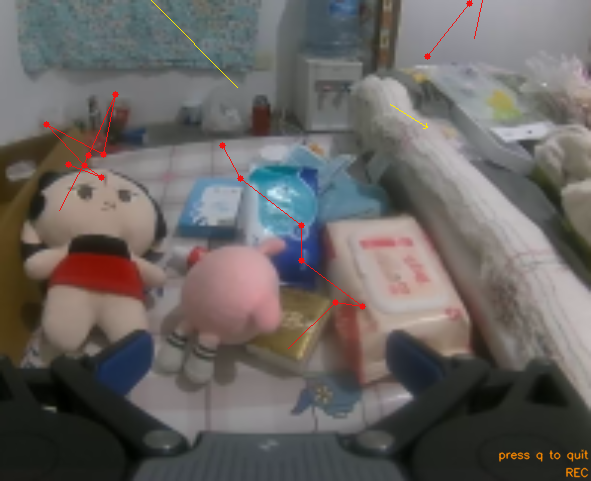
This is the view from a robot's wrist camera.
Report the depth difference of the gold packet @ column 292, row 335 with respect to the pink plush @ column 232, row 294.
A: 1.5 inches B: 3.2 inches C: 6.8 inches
A

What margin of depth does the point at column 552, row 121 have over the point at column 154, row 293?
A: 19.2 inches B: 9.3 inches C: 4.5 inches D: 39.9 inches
C

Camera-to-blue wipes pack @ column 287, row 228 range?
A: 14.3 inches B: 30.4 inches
A

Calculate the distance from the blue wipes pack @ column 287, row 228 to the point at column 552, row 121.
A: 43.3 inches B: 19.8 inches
B

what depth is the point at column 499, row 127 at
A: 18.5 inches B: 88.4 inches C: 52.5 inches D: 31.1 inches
A

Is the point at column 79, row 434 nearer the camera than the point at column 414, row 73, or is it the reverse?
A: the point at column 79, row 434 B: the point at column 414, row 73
A

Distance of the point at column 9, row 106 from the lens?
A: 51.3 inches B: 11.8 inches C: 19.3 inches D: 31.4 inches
A

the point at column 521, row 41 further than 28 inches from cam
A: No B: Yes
B

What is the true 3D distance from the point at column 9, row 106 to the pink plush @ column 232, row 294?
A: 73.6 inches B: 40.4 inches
A

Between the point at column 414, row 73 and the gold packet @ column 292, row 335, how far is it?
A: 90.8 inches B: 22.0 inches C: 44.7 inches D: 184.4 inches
B

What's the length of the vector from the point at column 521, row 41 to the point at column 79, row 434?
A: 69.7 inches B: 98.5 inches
B

